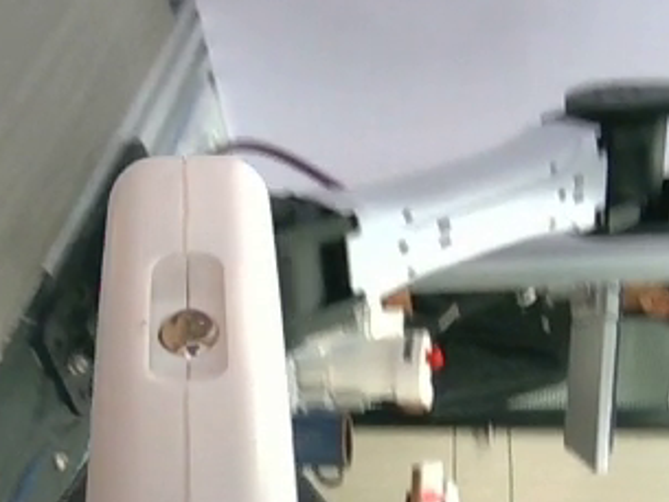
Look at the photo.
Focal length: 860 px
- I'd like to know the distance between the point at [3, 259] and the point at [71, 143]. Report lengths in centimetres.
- roughly 11.0 cm
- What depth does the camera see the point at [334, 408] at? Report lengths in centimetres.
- roughly 106.0 cm
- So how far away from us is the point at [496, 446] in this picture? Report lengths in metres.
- roughly 4.253 m
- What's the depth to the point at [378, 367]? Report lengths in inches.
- roughly 41.5 in
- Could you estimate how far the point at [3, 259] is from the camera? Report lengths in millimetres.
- roughly 414 mm
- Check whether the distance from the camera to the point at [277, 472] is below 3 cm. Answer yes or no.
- no
